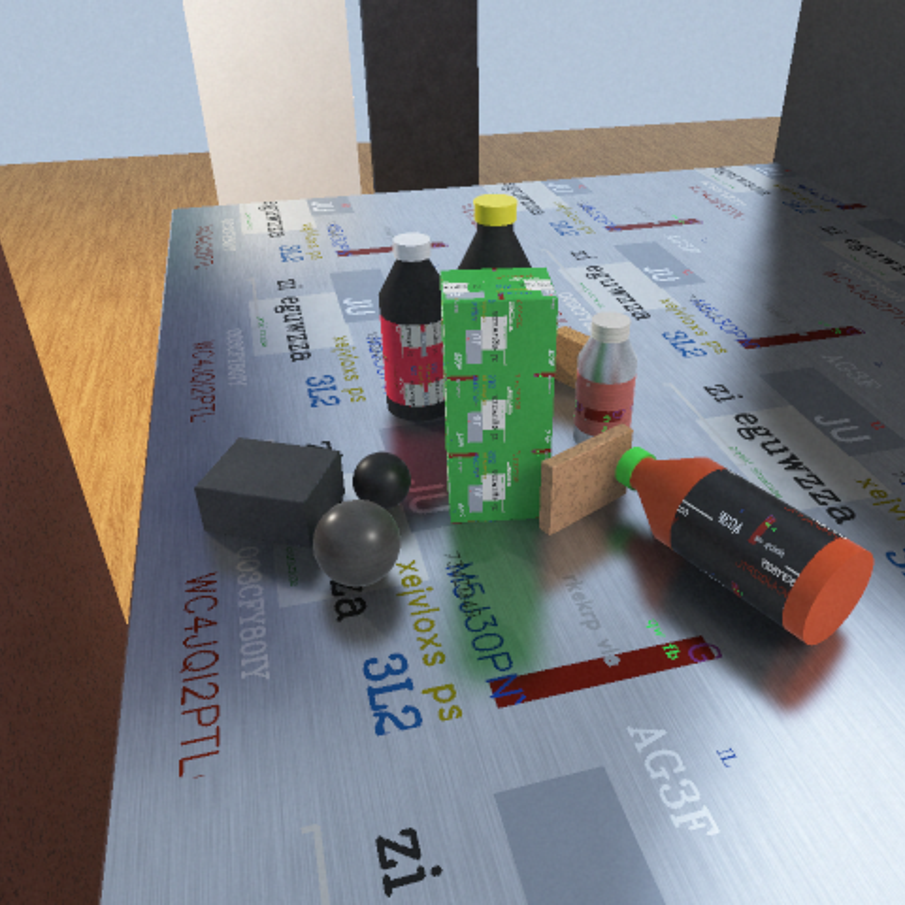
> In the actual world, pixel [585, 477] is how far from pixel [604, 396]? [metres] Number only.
0.092
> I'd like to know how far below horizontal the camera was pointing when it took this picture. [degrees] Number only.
34
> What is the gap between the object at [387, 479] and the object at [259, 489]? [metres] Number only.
0.011
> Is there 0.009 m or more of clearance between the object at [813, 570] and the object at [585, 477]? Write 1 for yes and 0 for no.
0
